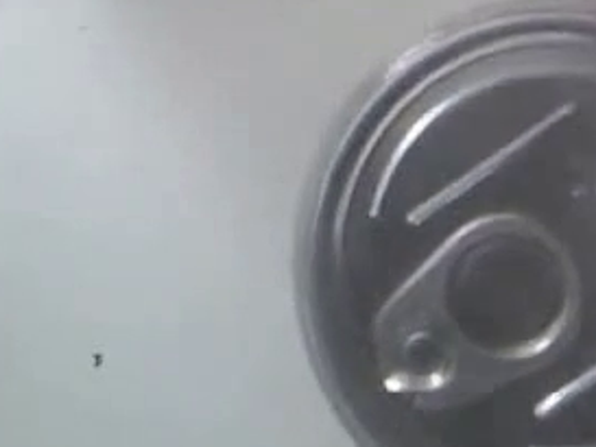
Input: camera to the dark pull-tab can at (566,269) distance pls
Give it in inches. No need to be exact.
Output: 6 in
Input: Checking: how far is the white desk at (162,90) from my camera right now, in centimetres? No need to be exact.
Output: 29 cm
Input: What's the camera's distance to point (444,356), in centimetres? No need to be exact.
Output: 16 cm
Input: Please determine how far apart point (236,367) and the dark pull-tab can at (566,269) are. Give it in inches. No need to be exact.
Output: 6 in
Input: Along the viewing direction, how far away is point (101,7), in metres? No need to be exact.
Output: 0.29 m
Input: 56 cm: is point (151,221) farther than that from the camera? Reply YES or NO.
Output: NO
